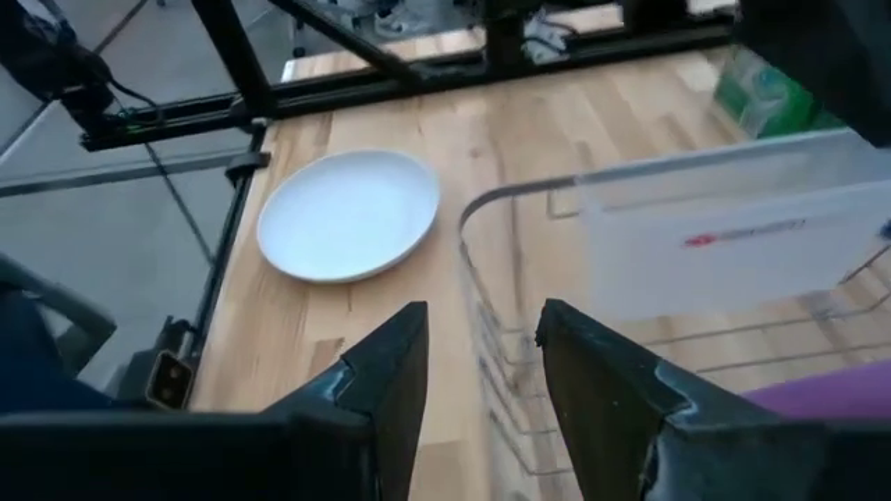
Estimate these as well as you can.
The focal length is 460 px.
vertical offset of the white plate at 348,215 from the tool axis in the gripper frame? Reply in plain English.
The TCP, moving up or down in the end effector's frame to center on the white plate at 348,215, needs to go 0.087 meters down.
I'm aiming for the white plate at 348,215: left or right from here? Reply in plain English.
The lateral correction needed for the white plate at 348,215 is to the left.
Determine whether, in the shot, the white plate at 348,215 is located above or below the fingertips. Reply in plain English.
In the shot, the white plate at 348,215 is above the fingertips.
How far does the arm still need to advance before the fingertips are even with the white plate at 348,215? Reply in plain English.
To be level with the white plate at 348,215, the gripper must still advance 0.387 meters.
